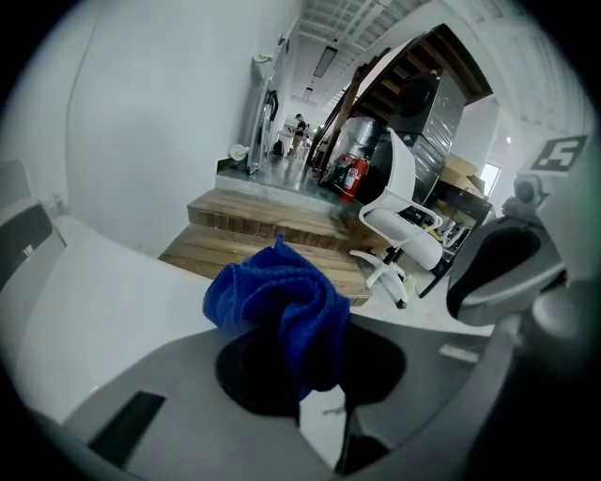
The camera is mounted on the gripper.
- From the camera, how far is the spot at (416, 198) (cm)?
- ~121.6 centimetres
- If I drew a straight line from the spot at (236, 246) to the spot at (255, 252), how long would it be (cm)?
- ~10.2 centimetres
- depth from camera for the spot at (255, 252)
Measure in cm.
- ~67.1 centimetres
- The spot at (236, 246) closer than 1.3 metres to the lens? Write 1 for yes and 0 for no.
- 1
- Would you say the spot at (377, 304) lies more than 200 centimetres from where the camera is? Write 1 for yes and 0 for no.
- 0
